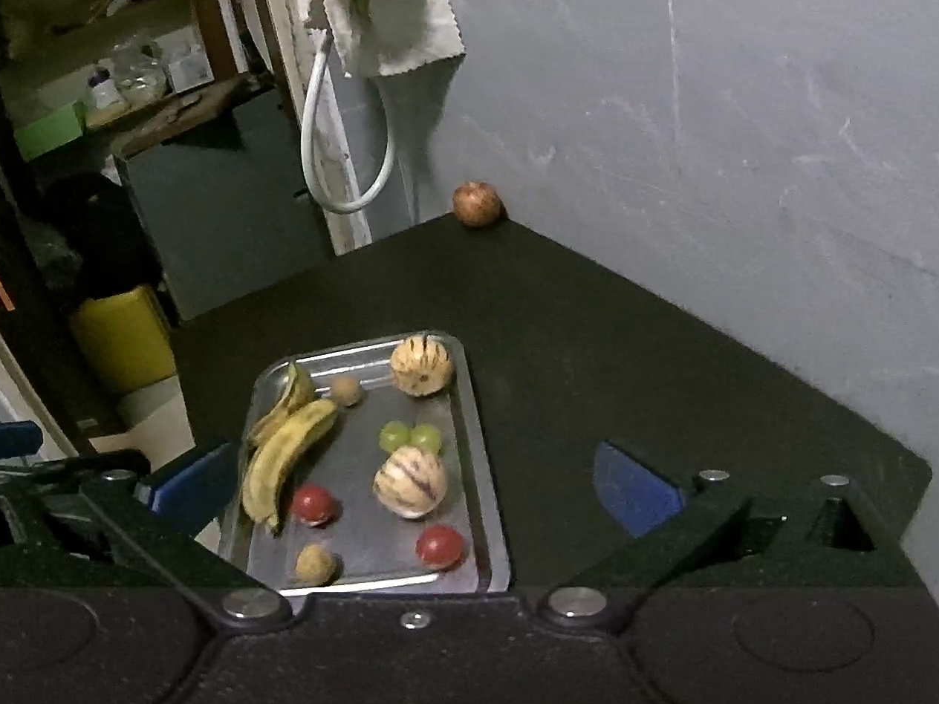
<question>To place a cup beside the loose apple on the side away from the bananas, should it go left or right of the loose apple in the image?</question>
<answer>right</answer>
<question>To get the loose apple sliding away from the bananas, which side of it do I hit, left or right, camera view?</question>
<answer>left</answer>
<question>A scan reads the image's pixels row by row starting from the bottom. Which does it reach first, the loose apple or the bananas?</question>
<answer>the bananas</answer>
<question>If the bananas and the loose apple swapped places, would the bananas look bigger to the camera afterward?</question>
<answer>no</answer>
